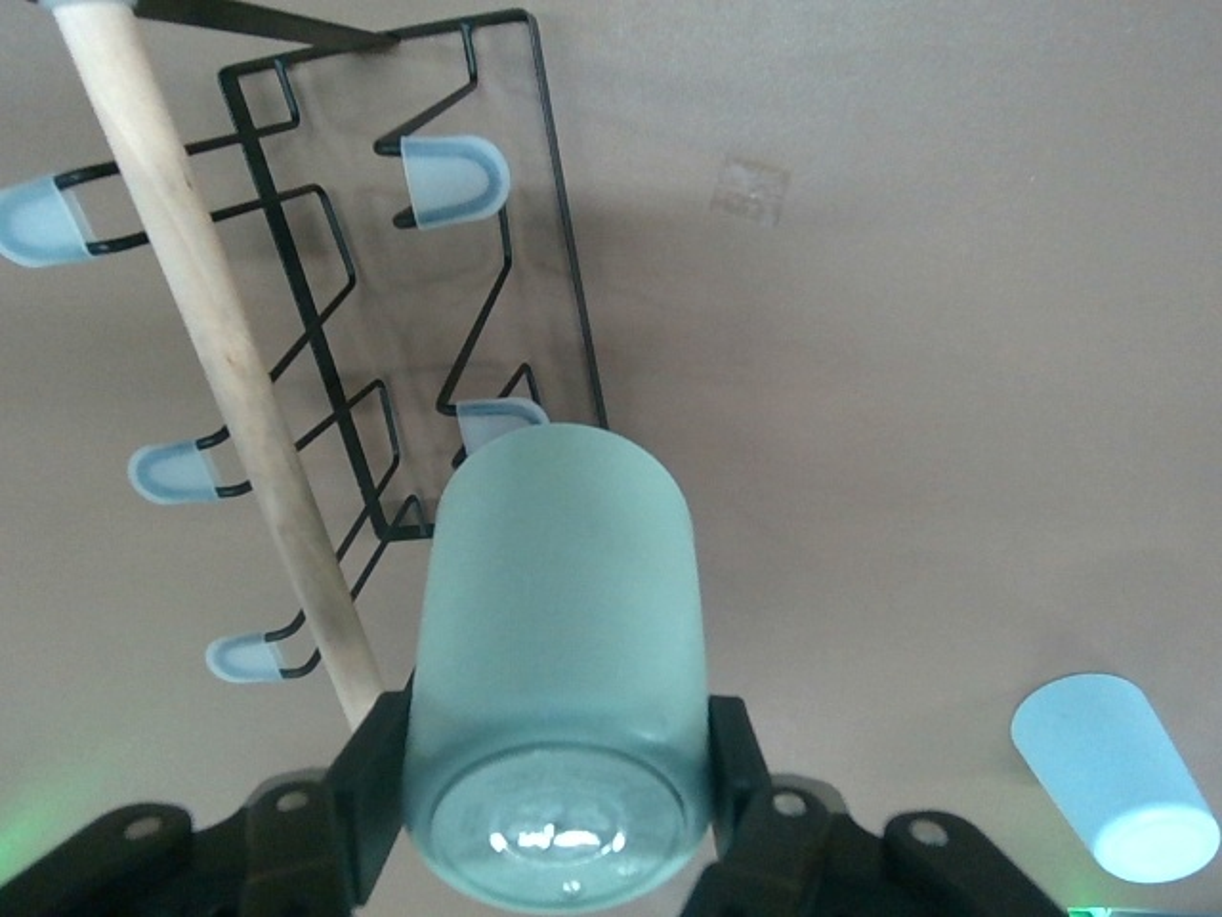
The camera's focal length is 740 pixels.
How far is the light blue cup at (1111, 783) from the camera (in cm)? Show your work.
Real size ≈ 6.6 cm
Edge pixels: (1064, 815), (1172, 743)
Size in the image = √((1172 - 1064)² + (815 - 743)²) = 130 px
Depth = focal length · real size / size in the image = 740 · 6.6 / 130 = 37.6 cm
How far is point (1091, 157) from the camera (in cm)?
30.0
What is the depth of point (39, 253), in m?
0.19
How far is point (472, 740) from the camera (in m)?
0.12
